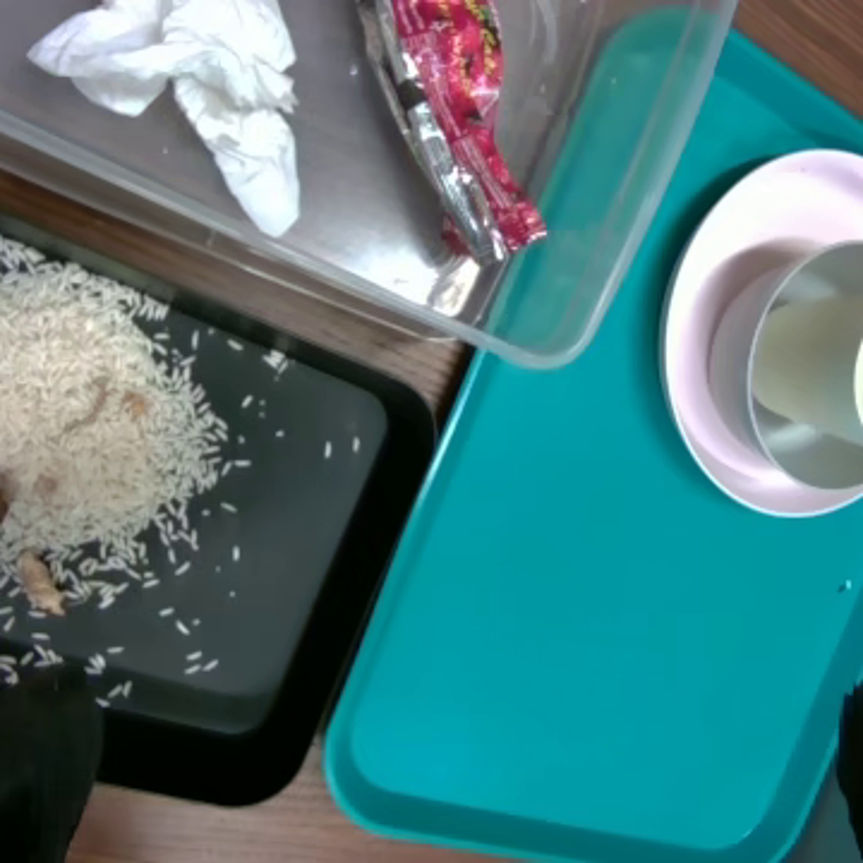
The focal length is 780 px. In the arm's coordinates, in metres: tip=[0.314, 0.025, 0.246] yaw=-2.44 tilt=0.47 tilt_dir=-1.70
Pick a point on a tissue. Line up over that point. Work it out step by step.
Tissue: pixel (207, 46)
Spot straight below the gripper: (259, 430)
Offset right in the image: about -0.019 m
Offset up in the image: about 0.133 m
Image right, in the arm's axes = (cos(yaw), sin(yaw)) = (cos(-2.44), sin(-2.44)) = (-0.764, -0.645)
Image up, in the arm's axes = (-sin(yaw), cos(yaw)) = (0.645, -0.764)
Move = offset right * image right + offset up * image up = -0.019 * (-0.764, -0.645) + 0.133 * (0.645, -0.764) = (0.100, -0.089) m
Target = tip + move = (0.314, 0.025) + (0.100, -0.089) = (0.414, -0.064) m
Length of the move = sqrt(0.100^2 + (-0.089)^2) = 0.134 m
Lined up before moving (within 0.02 m)? 0.134 >= 0.02, so no
